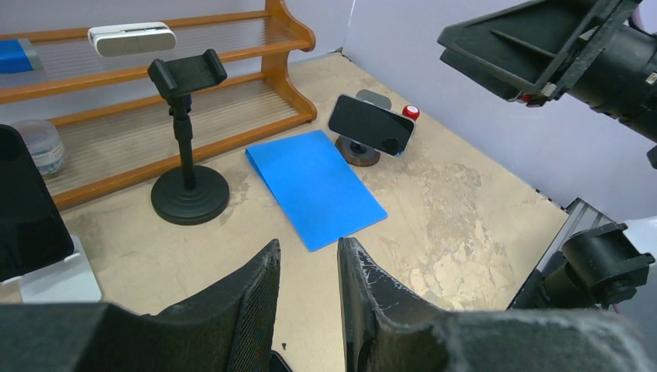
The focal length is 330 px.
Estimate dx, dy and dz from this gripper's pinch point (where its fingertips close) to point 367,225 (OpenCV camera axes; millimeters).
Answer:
(64, 35, 399)

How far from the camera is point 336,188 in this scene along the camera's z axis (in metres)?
0.581

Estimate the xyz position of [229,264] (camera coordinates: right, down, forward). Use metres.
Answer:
(-0.141, 0.102, 0.452)

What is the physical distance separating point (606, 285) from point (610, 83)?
30.2cm

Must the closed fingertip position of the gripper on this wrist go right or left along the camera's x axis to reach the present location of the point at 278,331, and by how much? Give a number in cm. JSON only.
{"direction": "left", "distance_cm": 6.0}

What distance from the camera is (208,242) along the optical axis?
0.467m

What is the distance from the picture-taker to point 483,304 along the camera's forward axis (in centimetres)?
49.4

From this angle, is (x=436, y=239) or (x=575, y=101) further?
(x=575, y=101)

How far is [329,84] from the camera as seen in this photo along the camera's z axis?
2.719ft

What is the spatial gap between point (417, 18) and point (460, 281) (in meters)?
0.628

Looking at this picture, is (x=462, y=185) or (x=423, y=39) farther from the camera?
(x=423, y=39)

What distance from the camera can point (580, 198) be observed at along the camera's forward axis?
2.311 ft

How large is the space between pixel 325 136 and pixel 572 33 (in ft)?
1.541

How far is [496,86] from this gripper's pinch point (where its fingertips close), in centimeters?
26.1

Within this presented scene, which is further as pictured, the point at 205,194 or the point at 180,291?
the point at 205,194

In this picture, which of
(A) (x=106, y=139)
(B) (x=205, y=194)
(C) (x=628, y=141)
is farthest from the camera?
(C) (x=628, y=141)

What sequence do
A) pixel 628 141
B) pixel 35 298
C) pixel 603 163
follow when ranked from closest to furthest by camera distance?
pixel 35 298
pixel 628 141
pixel 603 163

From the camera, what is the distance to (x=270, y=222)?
0.512m

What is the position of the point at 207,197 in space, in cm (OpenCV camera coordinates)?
(-18.9, 1.2, 49.8)

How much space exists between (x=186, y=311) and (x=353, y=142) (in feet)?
1.994

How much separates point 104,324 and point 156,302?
0.429 metres

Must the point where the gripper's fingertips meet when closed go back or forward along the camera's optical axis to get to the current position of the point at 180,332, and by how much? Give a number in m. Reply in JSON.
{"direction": "back", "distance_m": 0.104}

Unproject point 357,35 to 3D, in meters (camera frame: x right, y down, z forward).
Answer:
(0.069, -0.442, 0.953)

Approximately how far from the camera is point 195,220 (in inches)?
18.74

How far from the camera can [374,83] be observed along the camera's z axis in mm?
881

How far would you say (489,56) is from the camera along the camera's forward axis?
9.39 inches

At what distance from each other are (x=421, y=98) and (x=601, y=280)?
602mm
